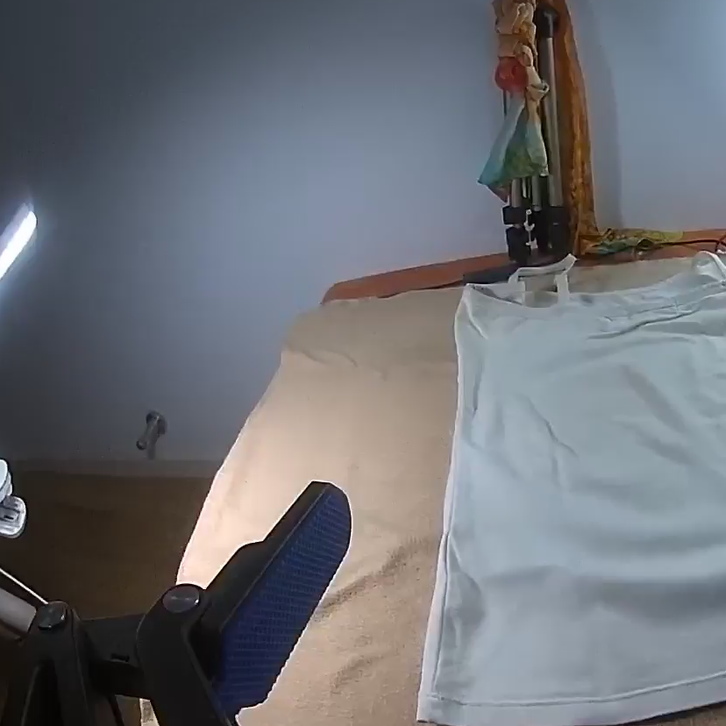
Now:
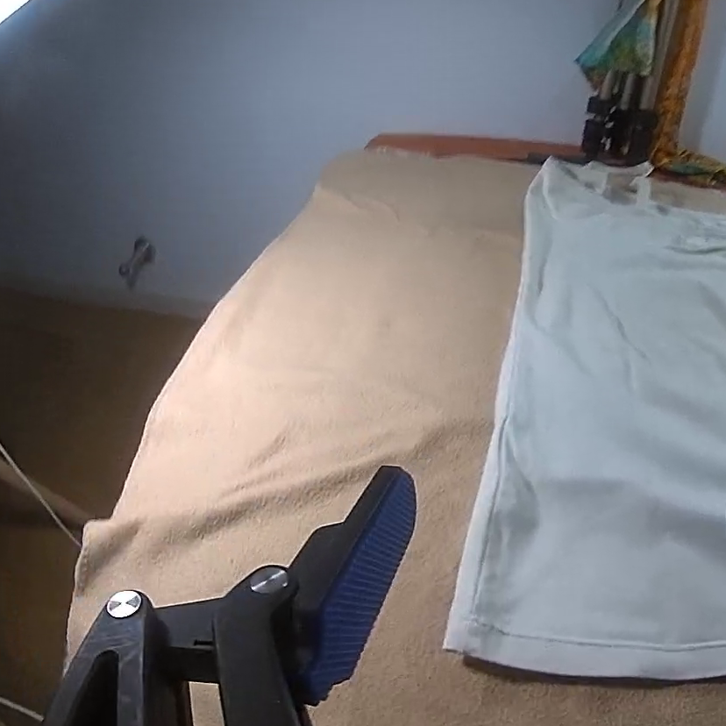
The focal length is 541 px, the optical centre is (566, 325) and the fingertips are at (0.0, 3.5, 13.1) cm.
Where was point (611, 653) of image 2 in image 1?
[553, 709]
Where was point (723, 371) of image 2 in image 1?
[646, 444]
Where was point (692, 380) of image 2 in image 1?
[615, 461]
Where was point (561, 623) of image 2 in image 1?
[509, 690]
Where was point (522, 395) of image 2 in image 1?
[462, 509]
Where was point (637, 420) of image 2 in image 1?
[565, 509]
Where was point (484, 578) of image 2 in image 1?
[442, 663]
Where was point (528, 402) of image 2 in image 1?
[468, 514]
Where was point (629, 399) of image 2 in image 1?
[558, 492]
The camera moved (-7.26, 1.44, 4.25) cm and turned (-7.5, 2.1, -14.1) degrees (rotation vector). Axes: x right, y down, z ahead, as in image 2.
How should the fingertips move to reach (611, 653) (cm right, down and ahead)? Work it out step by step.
Same point in image 1: (553, 709)
Lens distortion: too large to triangulate
Estimated depth: about 18.8 cm
Right of the camera: about 1.8 cm
Down from the camera: about 13.2 cm
Offset = (right, down, depth) - fingertips = (1.8, 13.2, 18.8) - (0.0, 3.5, 13.1) = (1.8, 9.7, 5.7) cm
Would closing now pinch that exact spot? no
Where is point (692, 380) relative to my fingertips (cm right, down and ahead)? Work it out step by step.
Same point in image 1: (615, 461)
Lens distortion: small
Without the rotation = (615, 461) rotated by (7.5, -2.1, 14.1) degrees = (569, 393)
Shift in x = 569 - 692 = -123 px
Pixels from centre = 569 - 566 = 3 px
Depth = (focal length * move right - pixels from centre * move ahead) / shift = (541 * (-7.26) - 3 * 4.25) / (-123) = (-3927.66 - 12.75) / (-123) = -3940.41 / (-123) = 32.0 cm
Right of the camera: about 7.6 cm
Down from the camera: about 3.3 cm
Offset = (right, down, depth) - fingertips = (7.6, 3.3, 32.0) - (0.0, 3.5, 13.1) = (7.6, -0.2, 18.9) cm
Would closing now pinch that exact spot? no
